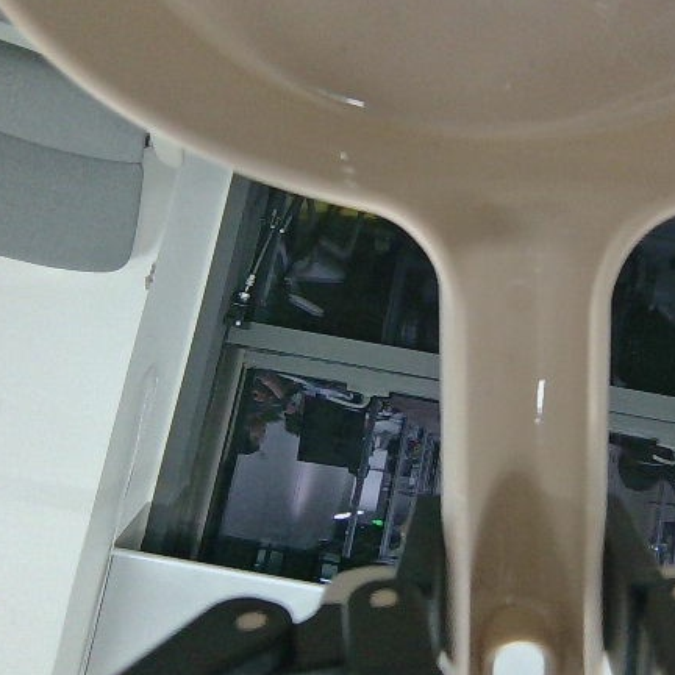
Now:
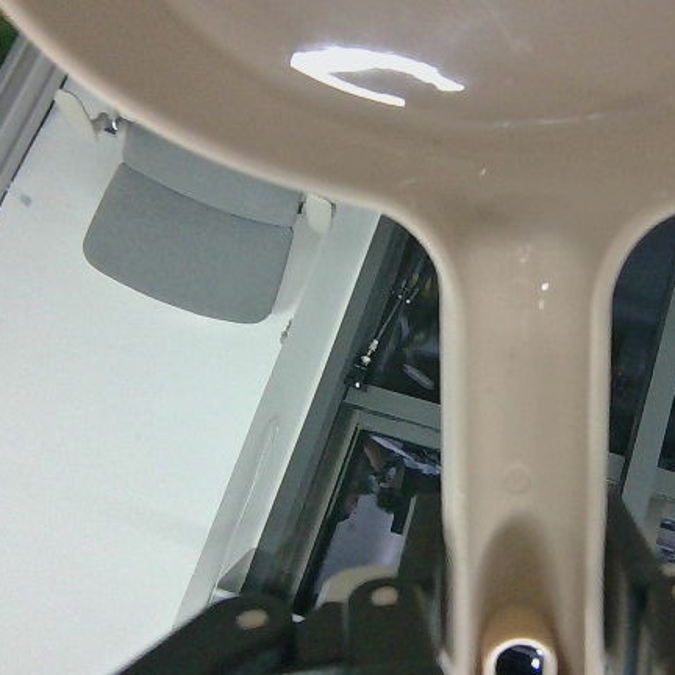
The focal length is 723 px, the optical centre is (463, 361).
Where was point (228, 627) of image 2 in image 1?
on the gripper
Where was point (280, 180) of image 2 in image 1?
moved
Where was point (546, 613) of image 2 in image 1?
moved
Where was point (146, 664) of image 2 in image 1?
on the gripper
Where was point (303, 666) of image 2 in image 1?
on the gripper
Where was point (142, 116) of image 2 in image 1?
moved
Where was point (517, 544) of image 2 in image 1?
moved
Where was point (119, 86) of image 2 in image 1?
moved
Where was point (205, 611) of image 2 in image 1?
on the gripper
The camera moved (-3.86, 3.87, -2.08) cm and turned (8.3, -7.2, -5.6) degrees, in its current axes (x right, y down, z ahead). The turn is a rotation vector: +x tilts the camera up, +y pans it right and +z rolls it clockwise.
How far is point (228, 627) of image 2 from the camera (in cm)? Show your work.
Same point in image 1: it moves with the camera, so can't triangulate
Depth ≈ 9.6 cm
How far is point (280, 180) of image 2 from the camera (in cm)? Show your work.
Same point in image 1: it moved, so can't triangulate
Depth ≈ 13.6 cm
